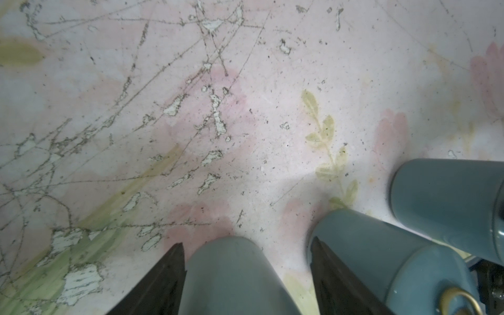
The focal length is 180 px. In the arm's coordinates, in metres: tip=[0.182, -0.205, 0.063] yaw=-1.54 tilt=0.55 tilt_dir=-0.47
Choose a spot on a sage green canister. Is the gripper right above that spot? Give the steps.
Sage green canister: pixel (447, 195)
Where the gripper would land: (230, 218)
Gap right in the image: about 0.177 m
Gap up in the image: about 0.017 m
Image right, in the arm's axes = (cos(yaw), sin(yaw)) = (cos(-1.54), sin(-1.54)) = (0.031, -1.000)
Image up, in the arm's axes = (-sin(yaw), cos(yaw)) = (1.000, 0.031)
Move = gap right * image right + gap up * image up = 0.177 * (0.031, -1.000) + 0.017 * (1.000, 0.031) = (0.022, -0.176) m
Target = tip + move = (0.182, -0.205) + (0.022, -0.176) = (0.204, -0.381) m
Length of the move = sqrt(0.022^2 + (-0.176)^2) = 0.177 m
Lined up (within 0.02 m)? 0.177 >= 0.02, so no
